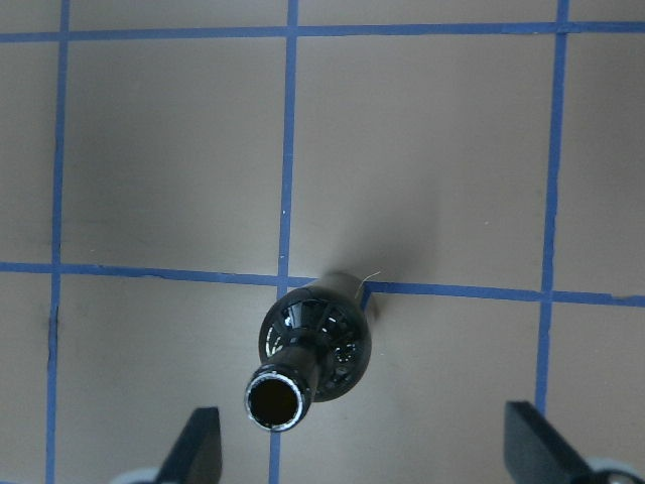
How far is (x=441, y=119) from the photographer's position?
42.7cm

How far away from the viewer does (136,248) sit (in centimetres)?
47.0

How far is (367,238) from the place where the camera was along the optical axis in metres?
0.438

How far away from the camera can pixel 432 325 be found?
43.0cm

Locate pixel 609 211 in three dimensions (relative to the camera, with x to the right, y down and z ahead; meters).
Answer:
(0.246, -0.024, 0.408)

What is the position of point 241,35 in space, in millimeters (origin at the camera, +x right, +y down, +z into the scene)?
(-85, -197, 452)

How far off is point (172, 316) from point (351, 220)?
202 mm

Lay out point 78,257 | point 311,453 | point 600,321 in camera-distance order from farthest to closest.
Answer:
point 78,257 > point 311,453 > point 600,321

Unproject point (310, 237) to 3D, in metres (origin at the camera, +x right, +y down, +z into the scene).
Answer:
(-0.017, -0.002, 0.445)

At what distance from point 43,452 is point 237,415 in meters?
0.219

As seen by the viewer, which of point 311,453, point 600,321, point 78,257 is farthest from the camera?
point 78,257

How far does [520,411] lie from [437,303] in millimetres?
297

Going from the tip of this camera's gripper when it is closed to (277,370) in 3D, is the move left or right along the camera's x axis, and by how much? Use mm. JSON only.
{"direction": "left", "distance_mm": 33}

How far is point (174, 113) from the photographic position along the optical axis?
46.3 cm

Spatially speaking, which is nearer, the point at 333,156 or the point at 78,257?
the point at 333,156

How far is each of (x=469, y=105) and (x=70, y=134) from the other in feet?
1.306

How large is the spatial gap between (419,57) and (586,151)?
170mm

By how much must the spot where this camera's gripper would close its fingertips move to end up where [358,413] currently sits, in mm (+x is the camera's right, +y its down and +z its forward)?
(17, 105, 281)

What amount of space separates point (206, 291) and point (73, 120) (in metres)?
0.225

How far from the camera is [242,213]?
1.491ft

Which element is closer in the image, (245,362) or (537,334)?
(537,334)

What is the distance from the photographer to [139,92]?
468 mm

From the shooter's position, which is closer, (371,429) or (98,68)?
(371,429)

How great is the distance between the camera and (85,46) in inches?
18.71

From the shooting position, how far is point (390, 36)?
17.02 inches

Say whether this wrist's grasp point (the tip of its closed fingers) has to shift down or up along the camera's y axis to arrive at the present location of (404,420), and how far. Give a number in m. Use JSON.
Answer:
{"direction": "down", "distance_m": 0.110}

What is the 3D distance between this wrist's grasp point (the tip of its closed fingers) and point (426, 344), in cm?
28.6
